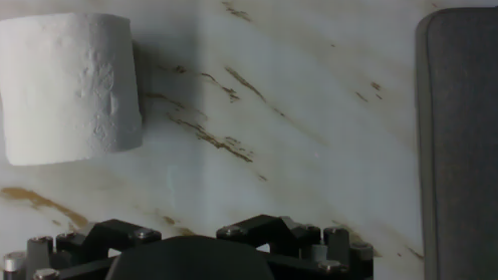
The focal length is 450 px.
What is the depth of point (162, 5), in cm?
42.4
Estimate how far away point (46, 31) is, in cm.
32.1
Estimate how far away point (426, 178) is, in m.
0.417
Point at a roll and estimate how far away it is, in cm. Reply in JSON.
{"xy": [65, 52], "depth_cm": 32.3}
